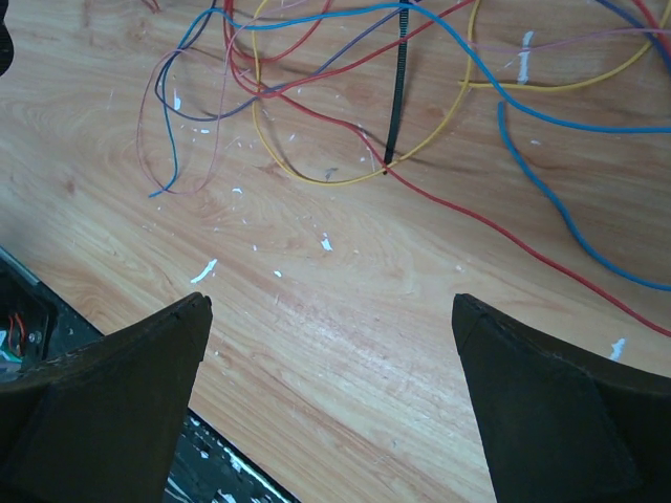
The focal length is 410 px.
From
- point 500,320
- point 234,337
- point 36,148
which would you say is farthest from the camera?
point 36,148

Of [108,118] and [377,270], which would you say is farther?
[108,118]

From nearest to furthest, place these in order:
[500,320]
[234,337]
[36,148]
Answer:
[500,320]
[234,337]
[36,148]

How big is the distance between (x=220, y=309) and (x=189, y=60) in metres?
0.194

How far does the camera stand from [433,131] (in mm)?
219

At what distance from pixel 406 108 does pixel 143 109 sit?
23.8 cm

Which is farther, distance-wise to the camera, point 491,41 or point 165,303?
point 165,303

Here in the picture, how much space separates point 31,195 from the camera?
452mm

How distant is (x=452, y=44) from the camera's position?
8.37 inches

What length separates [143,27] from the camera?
34.2cm

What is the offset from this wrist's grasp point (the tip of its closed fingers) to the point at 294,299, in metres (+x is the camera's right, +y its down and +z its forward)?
(-0.019, 0.014, 0.120)

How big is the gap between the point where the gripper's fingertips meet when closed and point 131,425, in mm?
72

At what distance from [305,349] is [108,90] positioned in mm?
301

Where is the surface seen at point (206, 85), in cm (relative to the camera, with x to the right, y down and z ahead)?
(-9.5, -12.3, 30.6)

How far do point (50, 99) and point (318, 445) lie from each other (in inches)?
17.14

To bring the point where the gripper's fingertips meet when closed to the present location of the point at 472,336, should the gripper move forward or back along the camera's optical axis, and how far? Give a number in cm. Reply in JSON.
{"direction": "back", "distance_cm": 1.8}

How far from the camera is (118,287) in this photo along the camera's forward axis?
37.1 cm

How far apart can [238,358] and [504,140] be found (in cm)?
22.5

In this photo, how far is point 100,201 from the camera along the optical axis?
382 mm

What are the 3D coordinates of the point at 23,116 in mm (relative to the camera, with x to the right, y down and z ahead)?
(-348, -149, 455)

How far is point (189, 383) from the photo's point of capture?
13.1cm

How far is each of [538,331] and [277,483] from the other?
25.0 cm

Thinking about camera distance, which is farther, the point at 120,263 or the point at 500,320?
the point at 120,263

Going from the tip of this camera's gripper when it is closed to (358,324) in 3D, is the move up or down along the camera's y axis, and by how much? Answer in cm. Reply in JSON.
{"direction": "down", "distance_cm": 2.6}

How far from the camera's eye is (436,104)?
218mm

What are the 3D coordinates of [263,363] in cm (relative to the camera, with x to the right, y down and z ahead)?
(-4.8, 8.0, 28.4)

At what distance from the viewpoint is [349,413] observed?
0.250m
